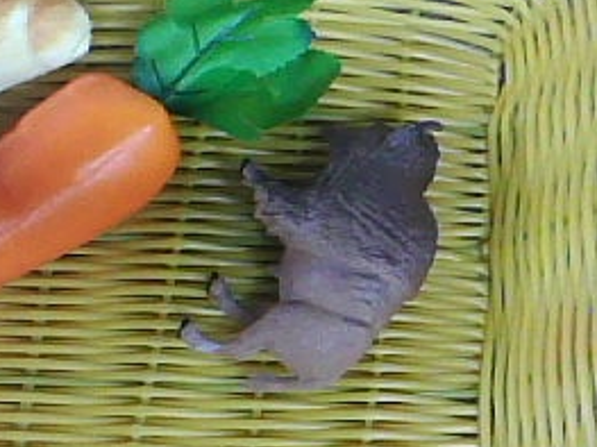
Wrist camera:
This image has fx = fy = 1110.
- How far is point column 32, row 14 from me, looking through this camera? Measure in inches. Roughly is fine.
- Approximately 13 inches.
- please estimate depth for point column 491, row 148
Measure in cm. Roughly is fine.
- Approximately 36 centimeters.
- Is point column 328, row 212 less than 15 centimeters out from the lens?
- No.
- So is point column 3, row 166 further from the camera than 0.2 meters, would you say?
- Yes.
